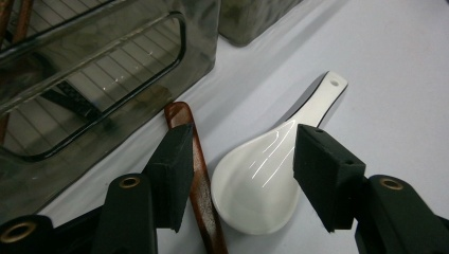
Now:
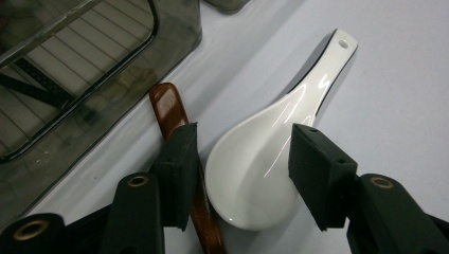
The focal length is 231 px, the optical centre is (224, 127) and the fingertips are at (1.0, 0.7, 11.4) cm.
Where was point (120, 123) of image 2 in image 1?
[134, 134]
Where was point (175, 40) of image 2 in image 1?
[192, 66]
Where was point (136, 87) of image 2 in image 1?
[152, 103]
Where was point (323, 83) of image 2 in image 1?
[317, 115]
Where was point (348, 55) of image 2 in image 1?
[339, 91]
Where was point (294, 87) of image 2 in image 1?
[292, 115]
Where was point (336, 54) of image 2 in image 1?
[328, 90]
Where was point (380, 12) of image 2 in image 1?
[366, 59]
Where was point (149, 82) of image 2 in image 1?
[165, 100]
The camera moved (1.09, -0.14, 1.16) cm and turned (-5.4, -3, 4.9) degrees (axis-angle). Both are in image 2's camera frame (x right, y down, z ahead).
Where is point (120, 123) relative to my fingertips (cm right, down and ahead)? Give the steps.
Same point in image 1: (134, 134)
Lens distortion: small
Without the rotation = (134, 134) rotated by (5.4, 3, -4.9) degrees = (148, 119)
Shift in x = 148 − 120 = 28 px
Pixels from centre = 148 − 224 = -76 px
Depth = (focal length × move right − pixels from centre × move ahead) ÷ shift = (231 × 1.09 − (-76) × 1.16) ÷ 28 = (251.79 − (-88.16)) ÷ 28 = 339.95 ÷ 28 = 12.1 cm
Right of the camera = (x − centre x) × depth ÷ focal length = (120 − 224) × 12.1 ÷ 231 = -5.4 cm
Down from the camera = (y − centre y) × depth ÷ focal length = (123 − 127) × 12.1 ÷ 231 = -0.2 cm
From the fingertips = (right, down, depth) − fingertips = (-5.4, -0.2, 12.1) − (1.0, 0.7, 11.4) = (-6.4, -0.9, 0.7) cm
Between the fingers? no
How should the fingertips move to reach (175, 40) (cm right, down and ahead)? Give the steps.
Same point in image 1: (192, 66)
Lens distortion: small
Without the rotation = (192, 66) rotated by (5.4, 3, -4.9) degrees = (197, 45)
Shift in x = 197 − 175 = 22 px
Pixels from centre = 197 − 224 = -27 px
Depth = (focal length × move right − pixels from centre × move ahead) ÷ shift = (231 × 1.09 − (-27) × 1.16) ÷ 22 = (251.79 − (-31.32)) ÷ 22 = 283.11 ÷ 22 = 12.9 cm
Right of the camera = (x − centre x) × depth ÷ focal length = (175 − 224) × 12.9 ÷ 231 = -2.7 cm
Down from the camera = (y − centre y) × depth ÷ focal length = (40 − 127) × 12.9 ÷ 231 = -4.9 cm
From the fingertips = (right, down, depth) − fingertips = (-2.7, -4.9, 12.9) − (1.0, 0.7, 11.4) = (-3.7, -5.6, 1.5) cm
Between the fingers? no
